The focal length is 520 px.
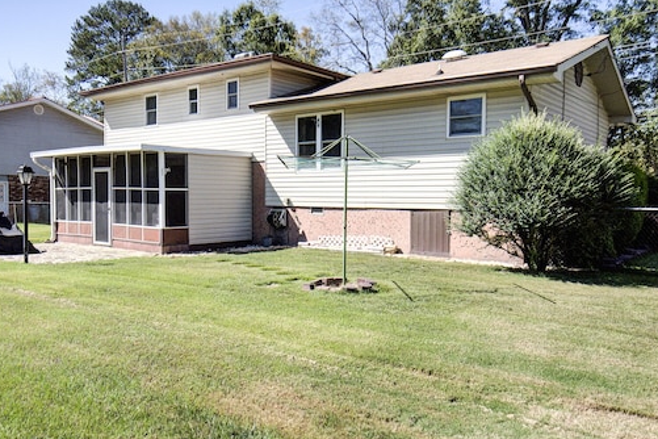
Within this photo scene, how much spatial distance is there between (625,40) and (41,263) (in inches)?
1019

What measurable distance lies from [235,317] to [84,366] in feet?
6.46

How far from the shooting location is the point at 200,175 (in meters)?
13.5

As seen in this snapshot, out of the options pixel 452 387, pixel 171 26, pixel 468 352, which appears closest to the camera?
pixel 452 387

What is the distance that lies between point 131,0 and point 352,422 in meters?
44.5

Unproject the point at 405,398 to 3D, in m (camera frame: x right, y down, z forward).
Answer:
(0.53, 1.26, 3.77)

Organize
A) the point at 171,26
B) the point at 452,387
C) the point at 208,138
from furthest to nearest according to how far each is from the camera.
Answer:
the point at 171,26 → the point at 208,138 → the point at 452,387

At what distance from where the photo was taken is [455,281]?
28.2ft

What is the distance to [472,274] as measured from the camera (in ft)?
31.2

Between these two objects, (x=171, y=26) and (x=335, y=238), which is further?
(x=171, y=26)

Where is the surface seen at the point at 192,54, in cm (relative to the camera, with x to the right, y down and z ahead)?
(-960, -1159, 3594)

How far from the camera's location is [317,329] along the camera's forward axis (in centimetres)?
546

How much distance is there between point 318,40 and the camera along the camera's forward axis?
32107 millimetres

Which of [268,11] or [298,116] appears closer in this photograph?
[298,116]

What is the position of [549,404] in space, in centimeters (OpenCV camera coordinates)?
(155, 130, 383)

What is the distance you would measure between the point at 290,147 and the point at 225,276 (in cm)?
628

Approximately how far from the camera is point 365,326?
564 cm

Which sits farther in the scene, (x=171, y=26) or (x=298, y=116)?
(x=171, y=26)

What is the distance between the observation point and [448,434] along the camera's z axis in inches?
129

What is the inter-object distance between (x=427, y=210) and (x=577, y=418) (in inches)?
341

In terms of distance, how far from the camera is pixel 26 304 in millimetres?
6203

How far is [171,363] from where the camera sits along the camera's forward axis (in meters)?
4.26

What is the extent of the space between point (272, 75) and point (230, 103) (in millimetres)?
1804
